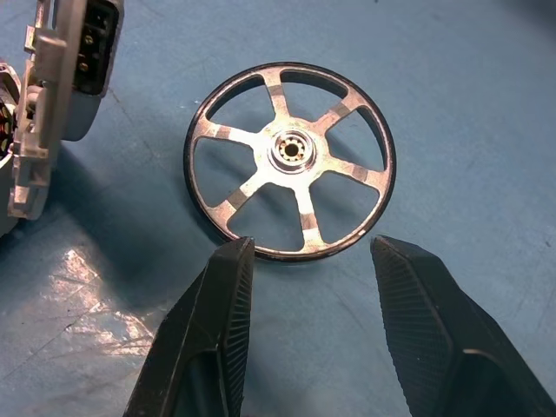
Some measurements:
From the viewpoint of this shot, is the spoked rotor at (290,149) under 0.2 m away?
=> Yes.
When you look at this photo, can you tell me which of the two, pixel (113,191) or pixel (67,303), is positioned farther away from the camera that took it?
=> pixel (113,191)
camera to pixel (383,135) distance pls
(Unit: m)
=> 0.143
